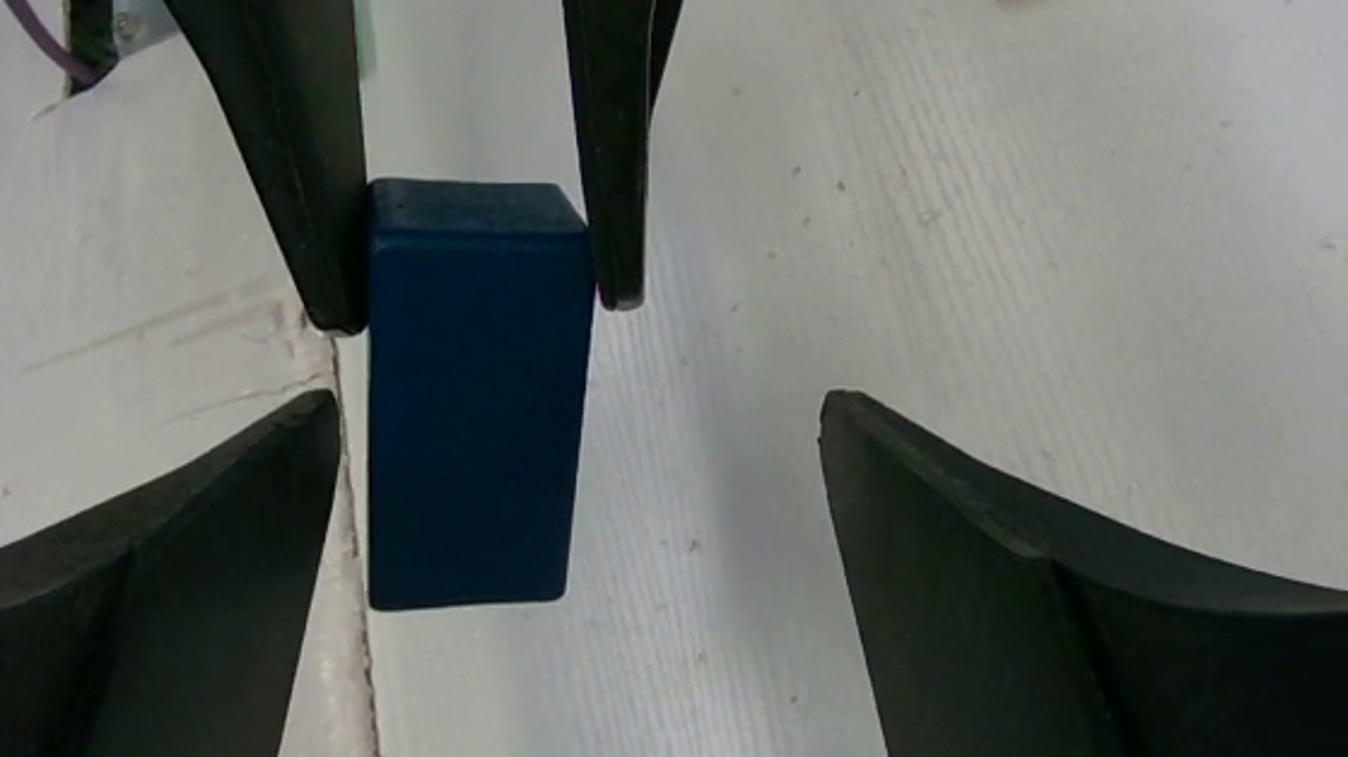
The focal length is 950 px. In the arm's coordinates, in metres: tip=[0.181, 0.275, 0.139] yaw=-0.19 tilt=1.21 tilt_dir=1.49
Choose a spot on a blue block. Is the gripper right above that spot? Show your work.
Blue block: pixel (483, 263)
Spot straight below the gripper: (586, 391)
Offset right in the image ~ -0.007 m
Offset up in the image ~ 0.013 m
Image right, in the arm's axes = (cos(yaw), sin(yaw)) = (cos(-0.19), sin(-0.19)) = (0.982, -0.189)
Image up, in the arm's axes = (-sin(yaw), cos(yaw)) = (0.189, 0.982)
Move = offset right * image right + offset up * image up = -0.007 * (0.982, -0.189) + 0.013 * (0.189, 0.982) = (-0.004, 0.014) m
New position = tip + move = (0.181, 0.275) + (-0.004, 0.014) = (0.177, 0.289) m
Distance to move = sqrt((-0.004)**2 + 0.014**2) = 0.015 m
Lined up (within 0.02 m)? 0.015 < 0.02, so yes
